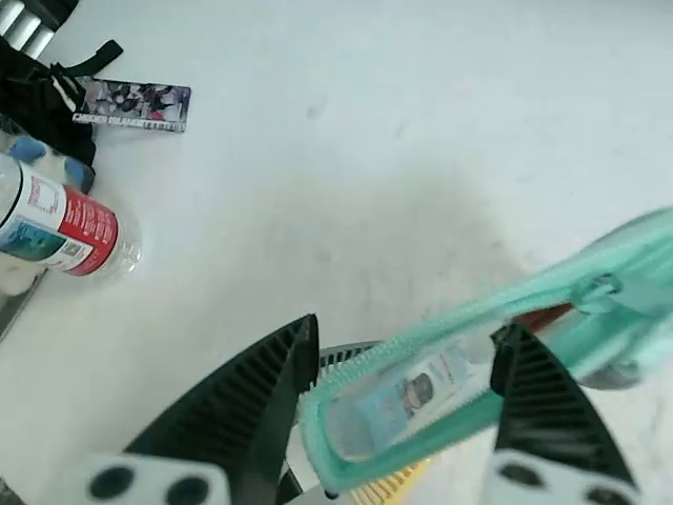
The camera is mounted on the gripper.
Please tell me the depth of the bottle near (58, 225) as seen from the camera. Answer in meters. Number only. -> 0.347
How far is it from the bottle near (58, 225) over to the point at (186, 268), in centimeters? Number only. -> 10.5
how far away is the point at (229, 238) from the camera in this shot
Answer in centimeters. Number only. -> 41.5
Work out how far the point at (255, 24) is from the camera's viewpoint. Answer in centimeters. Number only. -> 49.4
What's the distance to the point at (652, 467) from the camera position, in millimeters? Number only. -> 282
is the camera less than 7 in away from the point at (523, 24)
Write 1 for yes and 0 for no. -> 0
